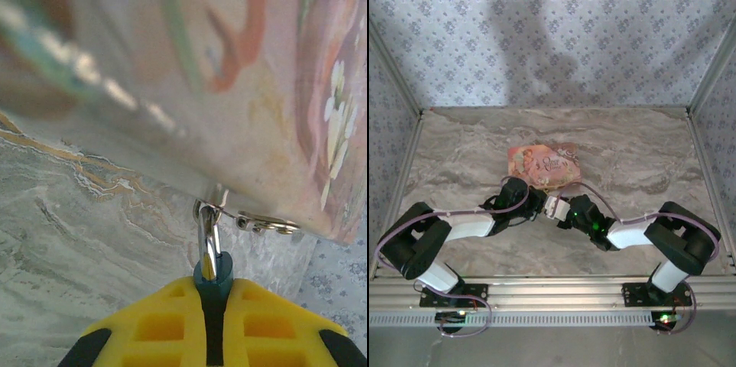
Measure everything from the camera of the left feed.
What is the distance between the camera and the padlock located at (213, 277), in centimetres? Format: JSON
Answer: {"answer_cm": 8.3}
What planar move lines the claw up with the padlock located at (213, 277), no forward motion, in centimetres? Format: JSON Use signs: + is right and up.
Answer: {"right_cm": -0.1, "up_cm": 1.3}
